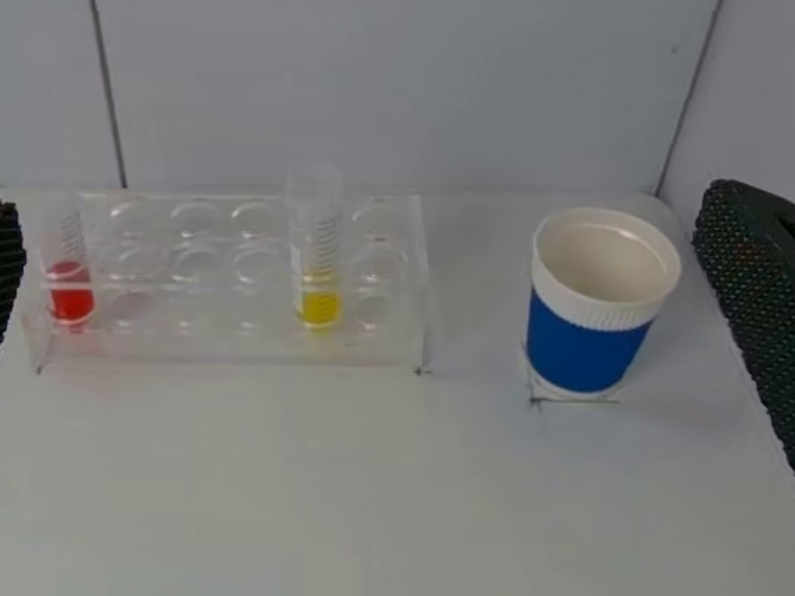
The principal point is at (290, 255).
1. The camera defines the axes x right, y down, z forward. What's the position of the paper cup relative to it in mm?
(173, 6, 492)
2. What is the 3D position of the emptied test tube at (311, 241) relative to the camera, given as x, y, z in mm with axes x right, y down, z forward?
(11, -7, 482)
